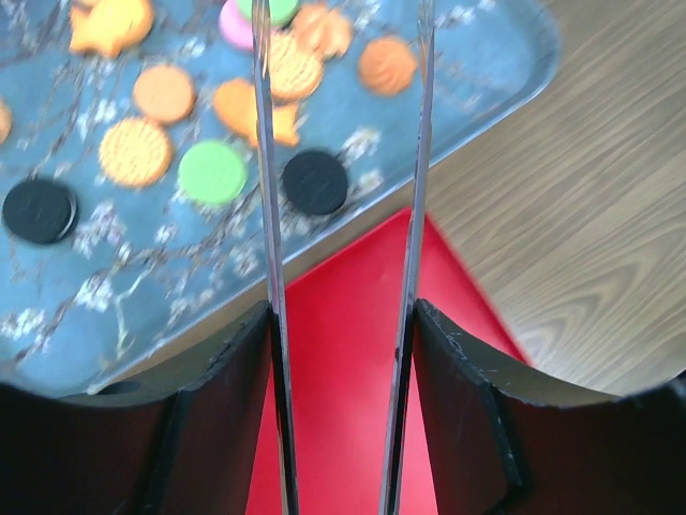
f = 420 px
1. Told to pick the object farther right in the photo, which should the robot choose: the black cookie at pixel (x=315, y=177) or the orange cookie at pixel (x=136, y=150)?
The black cookie.
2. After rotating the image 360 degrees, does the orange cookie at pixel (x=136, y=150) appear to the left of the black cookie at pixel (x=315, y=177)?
Yes.
